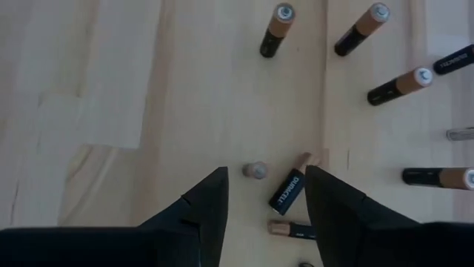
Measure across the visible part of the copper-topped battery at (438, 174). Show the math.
Actual size ~ 1.2 cm
Edge pixels: (438, 167), (438, 186)
Apparent size = 186 - 167 = 19 px
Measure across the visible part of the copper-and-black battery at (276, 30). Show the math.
Actual size ~ 1.3 cm
Edge pixels: (267, 26), (286, 34)
Apparent size = sqrt((286 - 267)**2 + (34 - 26)**2) = 21 px
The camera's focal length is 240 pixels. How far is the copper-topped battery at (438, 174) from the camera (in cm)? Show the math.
Depth = focal length * actual size / apparent size = 240 * 1.2 / 19 = 15.2 cm
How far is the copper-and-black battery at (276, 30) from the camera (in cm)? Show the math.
Depth = focal length * actual size / apparent size = 240 * 1.3 / 21 = 14.9 cm
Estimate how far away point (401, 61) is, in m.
0.21
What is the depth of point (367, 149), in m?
0.19
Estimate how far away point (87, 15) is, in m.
0.18
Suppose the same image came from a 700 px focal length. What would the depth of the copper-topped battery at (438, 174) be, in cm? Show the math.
Depth = focal length * actual size / apparent size = 700 * 1.2 / 19 = 44.2 cm
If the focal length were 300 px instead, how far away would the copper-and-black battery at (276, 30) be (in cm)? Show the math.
Depth = focal length * actual size / apparent size = 300 * 1.3 / 21 = 18.6 cm
